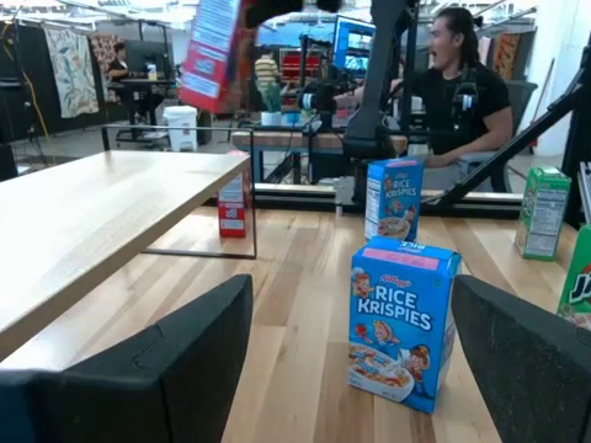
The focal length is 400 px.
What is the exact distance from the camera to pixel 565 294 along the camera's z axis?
14.39 inches

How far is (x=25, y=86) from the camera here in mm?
4115

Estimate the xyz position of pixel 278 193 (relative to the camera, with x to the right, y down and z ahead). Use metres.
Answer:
(-0.033, -0.057, 0.829)

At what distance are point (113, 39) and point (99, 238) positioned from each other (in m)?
4.823

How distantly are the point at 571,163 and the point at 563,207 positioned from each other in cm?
21.8

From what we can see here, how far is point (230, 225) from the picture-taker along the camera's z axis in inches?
25.77

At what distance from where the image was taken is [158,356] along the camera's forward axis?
0.064m

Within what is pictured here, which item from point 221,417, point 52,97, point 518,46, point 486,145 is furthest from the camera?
point 52,97

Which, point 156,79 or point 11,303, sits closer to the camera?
point 11,303

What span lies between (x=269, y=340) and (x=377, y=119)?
0.450 meters

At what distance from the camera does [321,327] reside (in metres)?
0.413

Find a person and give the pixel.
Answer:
(459, 74)

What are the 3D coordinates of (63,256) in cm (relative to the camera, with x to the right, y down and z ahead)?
(-13.4, 2.0, 23.8)

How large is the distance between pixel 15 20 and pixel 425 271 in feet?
16.462

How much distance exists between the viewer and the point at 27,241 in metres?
0.258

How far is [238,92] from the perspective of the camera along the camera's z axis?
16.91 inches

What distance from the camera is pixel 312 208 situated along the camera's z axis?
0.778 metres

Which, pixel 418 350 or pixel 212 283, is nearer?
pixel 418 350
